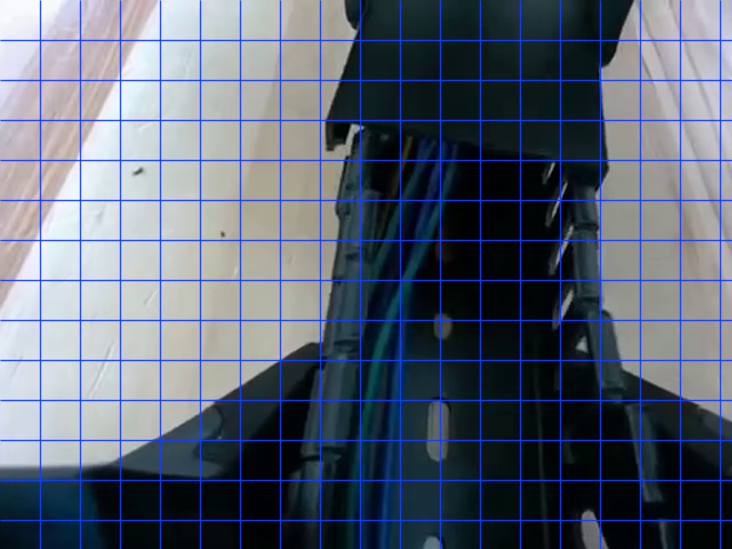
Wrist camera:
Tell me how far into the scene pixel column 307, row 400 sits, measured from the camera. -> approximately 82 millimeters
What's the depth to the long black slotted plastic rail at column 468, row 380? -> approximately 105 millimeters
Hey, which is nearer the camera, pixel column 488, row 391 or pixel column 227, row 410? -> pixel column 227, row 410
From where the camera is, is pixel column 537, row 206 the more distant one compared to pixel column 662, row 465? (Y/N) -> Y
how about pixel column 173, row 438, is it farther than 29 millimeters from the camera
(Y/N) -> Y
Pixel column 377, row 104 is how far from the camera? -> approximately 83 millimeters
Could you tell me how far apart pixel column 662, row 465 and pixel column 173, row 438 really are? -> approximately 66 millimeters
